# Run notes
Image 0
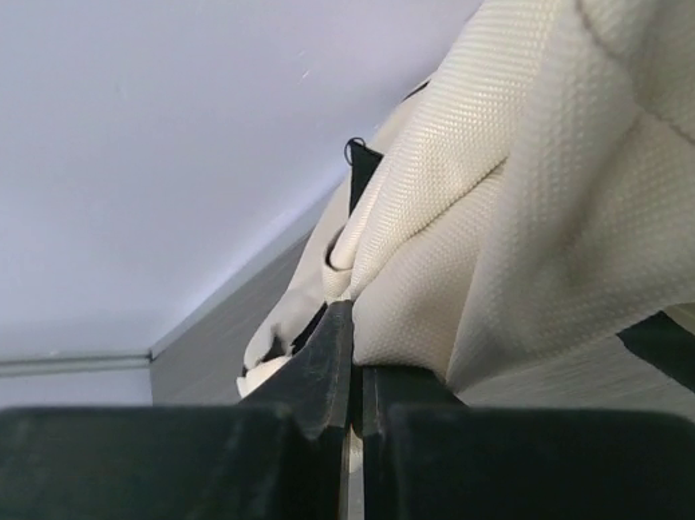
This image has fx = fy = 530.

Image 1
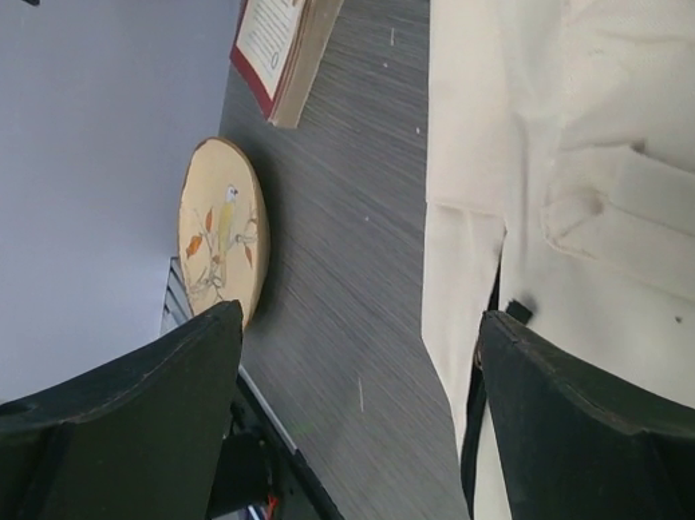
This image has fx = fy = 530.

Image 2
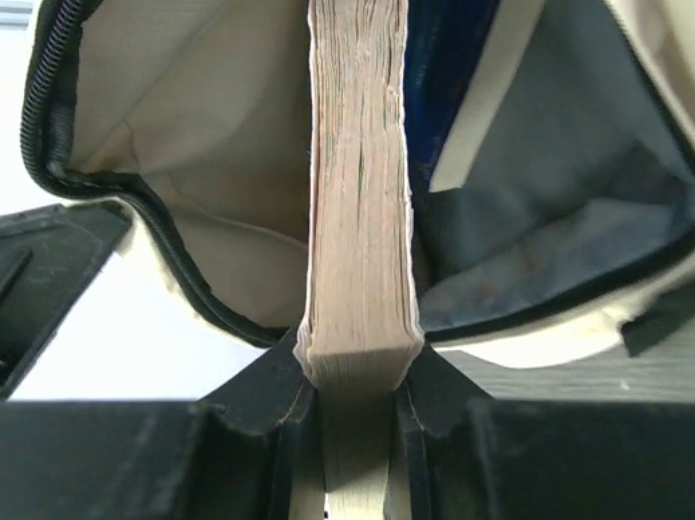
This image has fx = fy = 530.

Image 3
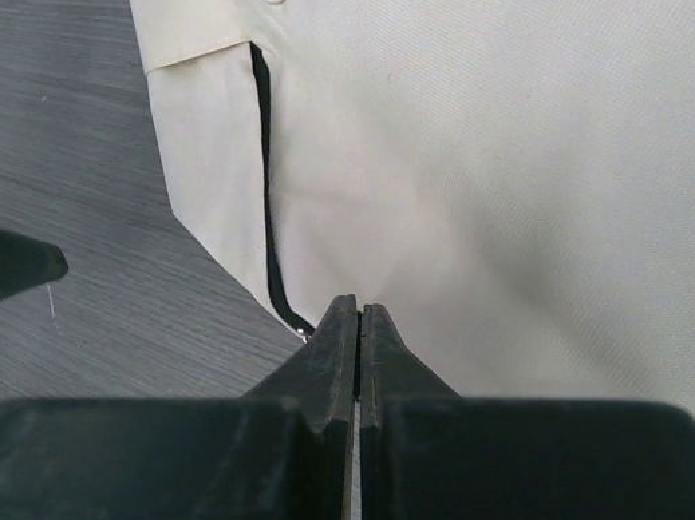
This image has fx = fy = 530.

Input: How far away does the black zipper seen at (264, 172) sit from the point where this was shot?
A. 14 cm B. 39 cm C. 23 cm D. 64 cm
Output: C. 23 cm
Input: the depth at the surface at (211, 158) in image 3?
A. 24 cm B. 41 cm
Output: A. 24 cm
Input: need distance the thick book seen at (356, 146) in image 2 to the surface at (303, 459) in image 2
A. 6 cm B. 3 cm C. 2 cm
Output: A. 6 cm
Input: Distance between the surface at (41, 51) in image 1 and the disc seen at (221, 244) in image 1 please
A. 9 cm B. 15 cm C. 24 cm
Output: C. 24 cm
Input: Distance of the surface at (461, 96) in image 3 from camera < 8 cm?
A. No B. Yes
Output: A. No
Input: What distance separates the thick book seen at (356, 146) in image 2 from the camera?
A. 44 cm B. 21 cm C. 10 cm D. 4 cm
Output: C. 10 cm
